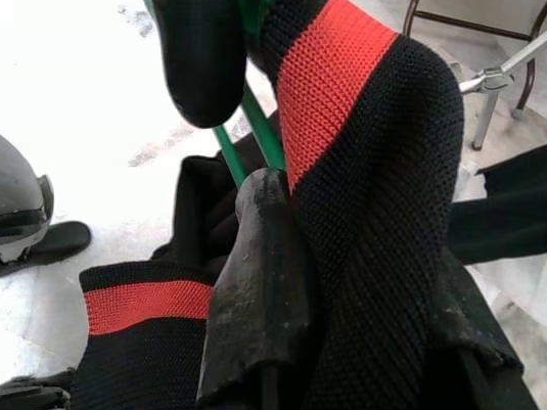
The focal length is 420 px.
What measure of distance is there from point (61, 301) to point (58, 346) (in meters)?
0.079

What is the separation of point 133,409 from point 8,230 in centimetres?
43.6

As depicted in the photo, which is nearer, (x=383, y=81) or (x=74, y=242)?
(x=383, y=81)

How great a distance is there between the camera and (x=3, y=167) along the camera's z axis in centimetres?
36.9

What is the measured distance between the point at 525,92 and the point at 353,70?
1.357 m

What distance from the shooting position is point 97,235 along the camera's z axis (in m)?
0.804

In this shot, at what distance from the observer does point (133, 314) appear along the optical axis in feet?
0.331

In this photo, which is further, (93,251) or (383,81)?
(93,251)

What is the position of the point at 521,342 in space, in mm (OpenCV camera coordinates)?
(604, 333, 1001)

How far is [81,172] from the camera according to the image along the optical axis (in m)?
0.833

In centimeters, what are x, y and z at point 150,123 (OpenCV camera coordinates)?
(-26.8, -17.8, 90.4)

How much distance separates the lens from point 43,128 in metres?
0.839

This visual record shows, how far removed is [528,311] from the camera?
1035mm

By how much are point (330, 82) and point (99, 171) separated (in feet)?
2.826

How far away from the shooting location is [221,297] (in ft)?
0.205

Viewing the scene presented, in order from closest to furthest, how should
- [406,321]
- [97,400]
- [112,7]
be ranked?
[406,321]
[97,400]
[112,7]

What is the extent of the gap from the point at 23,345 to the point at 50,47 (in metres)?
0.609

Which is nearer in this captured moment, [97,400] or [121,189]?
[97,400]

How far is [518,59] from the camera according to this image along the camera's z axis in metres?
0.816

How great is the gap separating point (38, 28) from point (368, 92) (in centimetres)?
104.8

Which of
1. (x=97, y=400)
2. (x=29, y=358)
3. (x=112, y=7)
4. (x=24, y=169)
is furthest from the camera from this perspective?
(x=112, y=7)

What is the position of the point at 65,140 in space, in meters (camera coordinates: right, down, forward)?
(-0.423, -0.131, 0.843)

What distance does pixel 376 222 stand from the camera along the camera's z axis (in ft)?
0.186
